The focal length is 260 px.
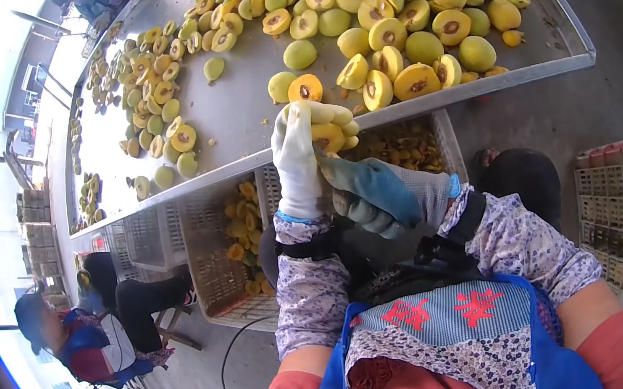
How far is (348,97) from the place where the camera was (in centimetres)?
39.2

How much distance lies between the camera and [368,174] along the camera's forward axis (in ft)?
0.85

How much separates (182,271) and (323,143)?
3.446 feet

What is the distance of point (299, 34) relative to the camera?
392mm

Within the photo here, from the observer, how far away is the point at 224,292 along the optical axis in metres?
0.82

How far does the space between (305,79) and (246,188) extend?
51.7cm

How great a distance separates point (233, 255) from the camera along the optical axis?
2.853ft

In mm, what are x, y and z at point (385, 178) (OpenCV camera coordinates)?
(74, -16, 254)

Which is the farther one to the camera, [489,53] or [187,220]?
[187,220]

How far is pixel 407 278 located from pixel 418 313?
11.3 cm

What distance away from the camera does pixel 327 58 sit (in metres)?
0.40

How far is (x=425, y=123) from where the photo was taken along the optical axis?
0.63 m

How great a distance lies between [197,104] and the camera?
0.53 m

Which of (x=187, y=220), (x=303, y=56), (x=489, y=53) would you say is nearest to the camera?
(x=489, y=53)

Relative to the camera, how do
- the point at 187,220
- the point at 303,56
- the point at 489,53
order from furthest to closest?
the point at 187,220
the point at 303,56
the point at 489,53

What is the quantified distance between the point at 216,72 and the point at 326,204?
387 millimetres

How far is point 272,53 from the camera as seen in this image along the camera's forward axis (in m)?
0.45

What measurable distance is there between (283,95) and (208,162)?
0.22 meters

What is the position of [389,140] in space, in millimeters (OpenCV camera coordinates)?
(204, -141, 649)

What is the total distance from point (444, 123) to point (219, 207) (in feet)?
2.34

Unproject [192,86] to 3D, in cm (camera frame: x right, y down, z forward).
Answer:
(-29.6, -24.7, 53.8)
